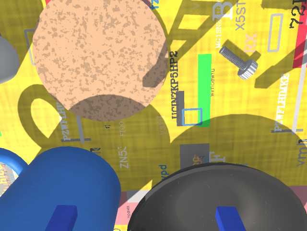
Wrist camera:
Question: I'm trying to figure out if the bowl near <213, 190> or the coaster near <100, 56> is closer to the camera. Which? Answer in a sentence.
Answer: That would be the coaster.

Question: what is distance of the bolt near <243, 66> to the camera
Tell me briefly.
Answer: Approximately 0.175 m.

Question: distance pixel <157, 81> and the coaster near <100, 56>
Tell me briefly.
Answer: Roughly 0.044 m in a straight line.

Question: How far is it from the bolt near <243, 66> over to pixel <289, 48>? Answer in a sentence.
Answer: It's about 0.037 m.

Question: What's the distance to the mug near <60, 187> from the camera position? Answer in a sentence.
Answer: I'd say 0.165 m.

Question: How far is the mug near <60, 187> located from the bowl near <213, 190>? Tell me briefly.
Answer: Somewhere around 0.129 m.

Question: Estimate how far pixel <222, 186> lies from pixel <305, 100> in the physical scene. Tell me briefly.
Answer: Close to 0.096 m.

Question: Which is farther out, pixel <180, 36> or pixel <222, 186>? Answer in a sentence.
Answer: The more distant is pixel <222, 186>.

